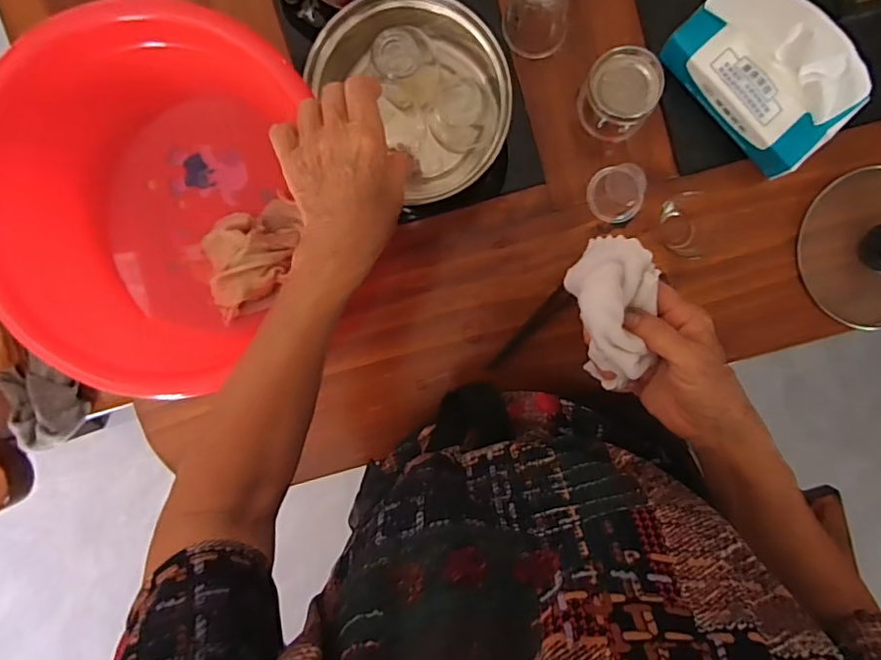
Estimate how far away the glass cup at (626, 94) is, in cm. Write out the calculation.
Edge pixels: (617, 47), (617, 143)
Physical size ≈ 8.6 cm
Size in the image = 143 - 47 = 96 px
Focal length ≈ 560 px
Distance = focal length * physical size / size in the image = 560 * 8.6 / 96 = 50.2 cm
